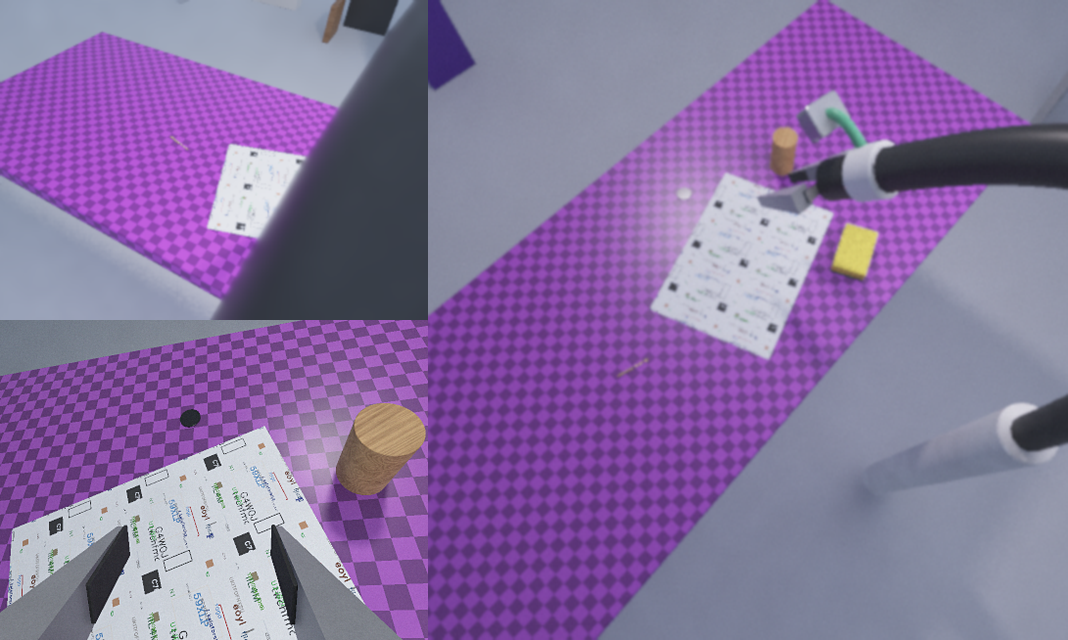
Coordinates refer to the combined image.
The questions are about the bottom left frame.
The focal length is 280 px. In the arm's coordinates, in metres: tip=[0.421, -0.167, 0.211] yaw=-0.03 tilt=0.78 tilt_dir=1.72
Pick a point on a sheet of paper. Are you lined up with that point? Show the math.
Sheet of paper: at (184, 587)
Going straight down, the gripper lands at: (234, 569)
Offset right in the image ≈ -0.045 m
Offset up in the image ≈ -0.013 m
Image right, in the arm's axes = (cos(yaw), sin(yaw)) = (cos(-0.03), sin(-0.03)) = (1.000, -0.030)
Image up, in the arm's axes = (-sin(yaw), cos(yaw)) = (0.030, 1.000)
Move = offset right * image right + offset up * image up = -0.045 * (1.000, -0.030) + (-0.013) * (0.030, 1.000) = (-0.045, -0.012) m
Goal = tip + move = (0.421, -0.167) + (-0.045, -0.012) = (0.376, -0.179) m
Length of the move = sqrt((-0.045)^2 + (-0.012)^2) = 0.047 m
Lined up (within 0.02 m)? 0.047 >= 0.02, so no
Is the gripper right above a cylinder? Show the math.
Cylinder: at (378, 447)
Going straight down, the gripper lands at: (234, 569)
Offset right in the image ≈ 0.110 m
Offset up in the image ≈ 0.065 m
Image right, in the arm's axes = (cos(yaw), sin(yaw)) = (cos(-0.03), sin(-0.03)) = (1.000, -0.030)
Image up, in the arm's axes = (-sin(yaw), cos(yaw)) = (0.030, 1.000)
Move = offset right * image right + offset up * image up = 0.110 * (1.000, -0.030) + 0.065 * (0.030, 1.000) = (0.112, 0.062) m
Goal = tip + move = (0.421, -0.167) + (0.112, 0.062) = (0.533, -0.105) m
Length of the move = sqrt(0.112^2 + 0.062^2) = 0.128 m
Lined up (within 0.02 m)? 0.128 >= 0.02, so no
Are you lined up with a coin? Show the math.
Coin: at (190, 418)
Going straight down, the gripper lands at: (234, 569)
Offset right in the image ≈ -0.046 m
Offset up in the image ≈ 0.165 m
Image right, in the arm's axes = (cos(yaw), sin(yaw)) = (cos(-0.03), sin(-0.03)) = (1.000, -0.030)
Image up, in the arm's axes = (-sin(yaw), cos(yaw)) = (0.030, 1.000)
Move = offset right * image right + offset up * image up = -0.046 * (1.000, -0.030) + 0.165 * (0.030, 1.000) = (-0.041, 0.166) m
Goal = tip + move = (0.421, -0.167) + (-0.041, 0.166) = (0.380, -0.001) m
Length of the move = sqrt((-0.041)^2 + 0.166^2) = 0.171 m
Lined up (within 0.02 m)? 0.171 >= 0.02, so no
